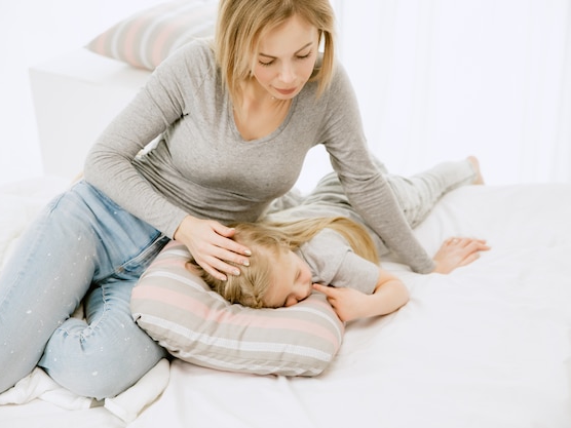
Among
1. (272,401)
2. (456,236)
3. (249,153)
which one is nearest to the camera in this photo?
(272,401)

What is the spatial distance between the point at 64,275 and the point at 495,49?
2.05 m

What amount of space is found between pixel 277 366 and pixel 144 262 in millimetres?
408

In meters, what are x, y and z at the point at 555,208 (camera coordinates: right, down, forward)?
(0.75, -0.01, 1.74)

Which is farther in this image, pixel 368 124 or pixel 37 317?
pixel 368 124

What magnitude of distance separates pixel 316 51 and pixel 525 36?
1648mm

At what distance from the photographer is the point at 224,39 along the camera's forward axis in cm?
124

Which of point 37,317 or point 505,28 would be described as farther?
point 505,28

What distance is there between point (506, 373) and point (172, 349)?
0.63 meters

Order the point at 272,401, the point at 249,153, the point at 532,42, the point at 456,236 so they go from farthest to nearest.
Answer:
the point at 532,42 > the point at 456,236 > the point at 249,153 > the point at 272,401

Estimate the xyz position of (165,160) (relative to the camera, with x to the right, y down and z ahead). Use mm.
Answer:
(-282, -126, 1458)

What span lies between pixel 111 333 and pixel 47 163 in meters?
1.52

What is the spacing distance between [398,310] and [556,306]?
0.32 m

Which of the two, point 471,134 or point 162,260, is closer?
point 162,260

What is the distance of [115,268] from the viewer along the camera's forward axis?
4.45 feet

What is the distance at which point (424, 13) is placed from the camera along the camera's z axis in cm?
262

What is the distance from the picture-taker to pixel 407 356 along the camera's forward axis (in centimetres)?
121

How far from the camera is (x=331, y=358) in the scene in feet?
3.97

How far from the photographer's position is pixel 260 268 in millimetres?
1251

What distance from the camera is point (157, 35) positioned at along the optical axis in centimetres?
230

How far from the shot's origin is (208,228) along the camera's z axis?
127cm

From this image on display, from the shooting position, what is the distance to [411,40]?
2.68 metres

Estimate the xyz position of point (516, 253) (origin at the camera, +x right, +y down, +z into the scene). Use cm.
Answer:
(58, 10, 156)
